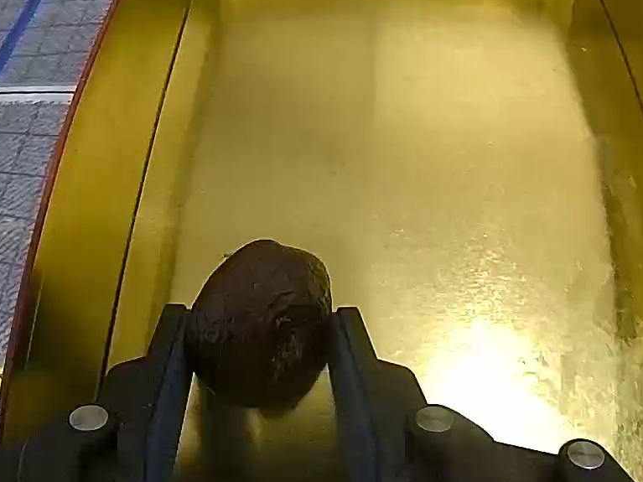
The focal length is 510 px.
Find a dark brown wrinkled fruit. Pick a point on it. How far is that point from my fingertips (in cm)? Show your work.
Where the fingertips would meet: pixel (255, 318), depth ≈ 13.1 cm
Dark brown wrinkled fruit: pixel (257, 331), depth ≈ 9.7 cm
Ahead = object depth − fingertip depth = 9.7 − 13.1 = -3.4 cm
Right of the fingertips ≈ 0.0 cm
Down from the fingertips ≈ -0.6 cm
Distance = √(ahead² + right² + down²) = √((-3.4)² + 0.0² + (-0.6)²) = 3.5 cm
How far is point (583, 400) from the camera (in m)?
0.112
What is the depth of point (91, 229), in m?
0.127
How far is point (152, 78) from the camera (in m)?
0.165
